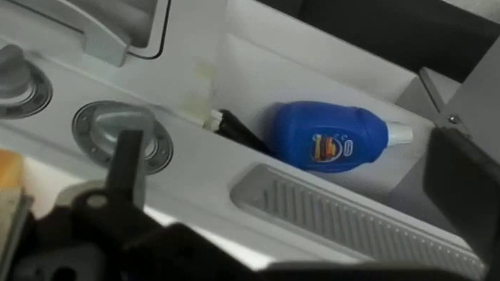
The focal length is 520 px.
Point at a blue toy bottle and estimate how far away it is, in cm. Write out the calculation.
Location: (326, 137)
Edge pixels: (266, 130), (387, 146)
Span in pixels = sqrt((387 - 266)^2 + (146 - 130)^2) = 122 px
Real span ≈ 11.6 cm
Depth = focal length * real span / span in pixels = 520 * 11.6 / 122 = 49.4 cm
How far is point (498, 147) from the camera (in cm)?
40.3
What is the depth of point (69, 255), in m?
0.111
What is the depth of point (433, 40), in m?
0.630
